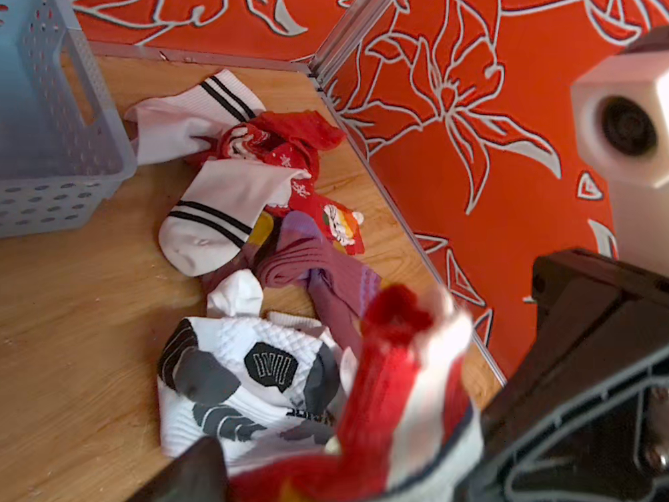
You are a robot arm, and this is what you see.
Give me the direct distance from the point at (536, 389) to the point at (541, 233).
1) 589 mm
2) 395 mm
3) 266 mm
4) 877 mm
1

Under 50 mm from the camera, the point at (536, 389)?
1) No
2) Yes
1

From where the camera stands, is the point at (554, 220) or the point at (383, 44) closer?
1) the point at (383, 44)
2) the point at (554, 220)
2

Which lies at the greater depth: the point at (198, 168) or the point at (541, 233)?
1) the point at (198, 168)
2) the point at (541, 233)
2

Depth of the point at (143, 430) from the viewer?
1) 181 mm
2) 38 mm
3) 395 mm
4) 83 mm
3

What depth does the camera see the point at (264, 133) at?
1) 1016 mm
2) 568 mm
2

